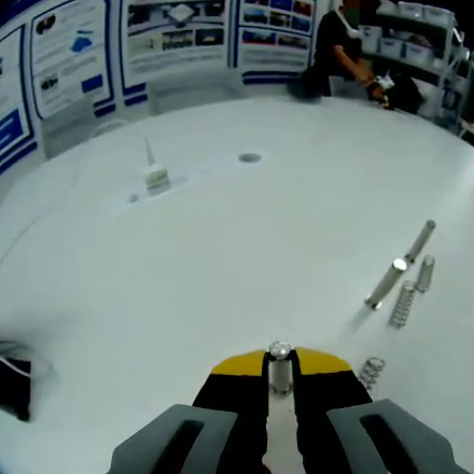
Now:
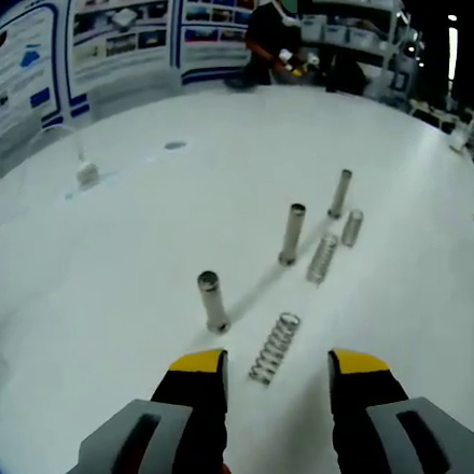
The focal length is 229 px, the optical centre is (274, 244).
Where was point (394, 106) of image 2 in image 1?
[447, 127]
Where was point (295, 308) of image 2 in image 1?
[380, 352]
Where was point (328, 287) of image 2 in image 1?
[408, 333]
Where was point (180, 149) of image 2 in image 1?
[255, 162]
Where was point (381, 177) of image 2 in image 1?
[448, 217]
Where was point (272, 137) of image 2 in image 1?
[346, 160]
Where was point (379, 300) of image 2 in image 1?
[443, 346]
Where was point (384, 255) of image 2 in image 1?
[450, 303]
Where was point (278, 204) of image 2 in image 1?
[362, 241]
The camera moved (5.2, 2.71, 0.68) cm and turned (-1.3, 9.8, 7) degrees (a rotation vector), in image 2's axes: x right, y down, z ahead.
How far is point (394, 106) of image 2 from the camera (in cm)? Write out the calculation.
Match in image 1: (447, 127)
Lens distortion: too large to triangulate
Depth ≈ 235.0 cm
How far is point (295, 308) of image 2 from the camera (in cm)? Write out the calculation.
Match in image 1: (380, 352)
Lens distortion: too large to triangulate
Depth ≈ 17.0 cm
